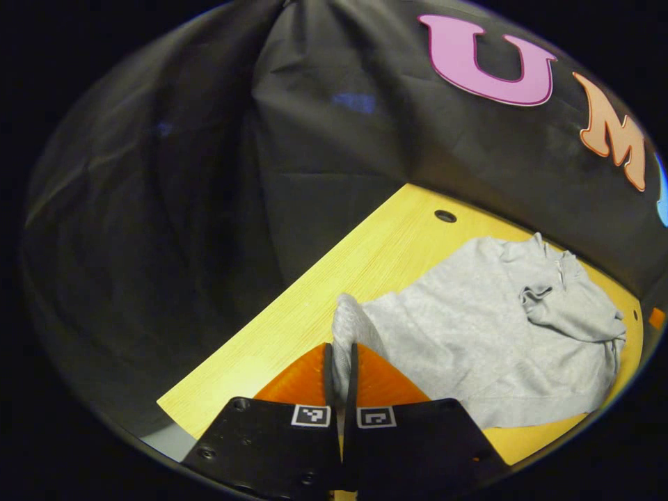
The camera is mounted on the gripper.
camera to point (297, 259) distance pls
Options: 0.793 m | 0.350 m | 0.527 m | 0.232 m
0.793 m
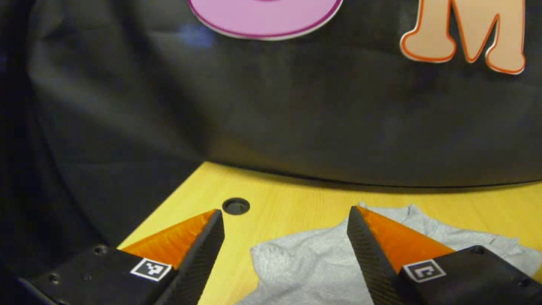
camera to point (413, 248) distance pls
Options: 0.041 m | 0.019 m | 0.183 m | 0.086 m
0.086 m
